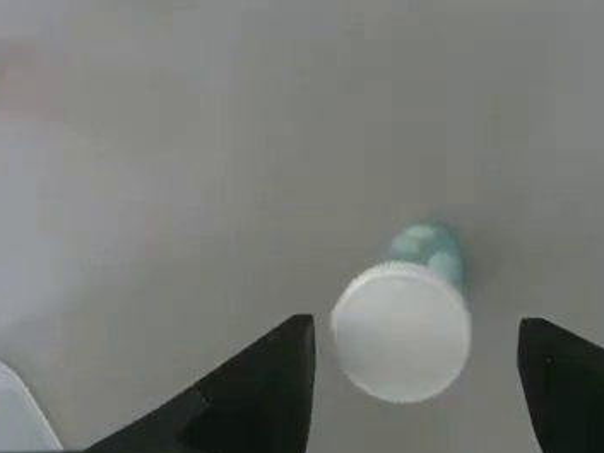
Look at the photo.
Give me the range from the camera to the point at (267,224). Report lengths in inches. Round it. Its depth is about 7 inches.
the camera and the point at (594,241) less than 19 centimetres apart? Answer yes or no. Yes
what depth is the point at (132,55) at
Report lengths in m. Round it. Estimated at 0.18 metres.
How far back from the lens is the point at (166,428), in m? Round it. I'd say 0.06 metres.
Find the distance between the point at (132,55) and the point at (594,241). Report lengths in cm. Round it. roughly 15 centimetres
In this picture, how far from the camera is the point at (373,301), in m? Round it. Around 0.11 metres.
